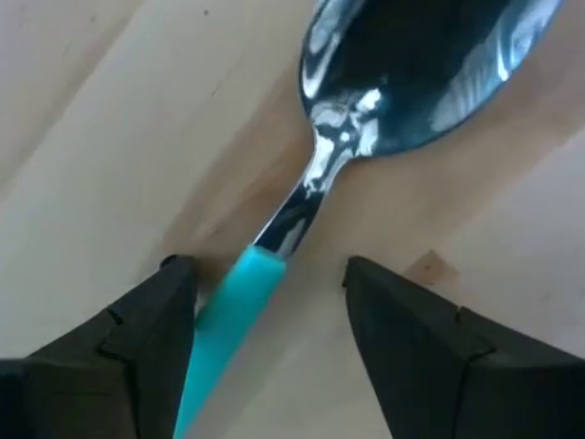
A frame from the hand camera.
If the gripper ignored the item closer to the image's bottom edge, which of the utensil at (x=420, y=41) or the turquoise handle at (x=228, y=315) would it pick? the utensil
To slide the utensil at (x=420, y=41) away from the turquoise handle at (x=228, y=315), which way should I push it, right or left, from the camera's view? right
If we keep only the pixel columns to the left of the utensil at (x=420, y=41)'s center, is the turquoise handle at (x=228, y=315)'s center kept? yes
